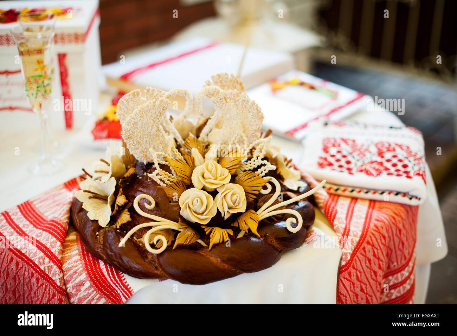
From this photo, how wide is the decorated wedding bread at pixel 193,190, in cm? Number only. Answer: 32.9
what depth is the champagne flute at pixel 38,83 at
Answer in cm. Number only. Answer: 107.8
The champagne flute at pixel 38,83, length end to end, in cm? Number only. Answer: 23.7
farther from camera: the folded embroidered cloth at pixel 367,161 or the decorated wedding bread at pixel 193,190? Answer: folded embroidered cloth
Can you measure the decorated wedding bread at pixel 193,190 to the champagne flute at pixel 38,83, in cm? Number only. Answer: 36.5
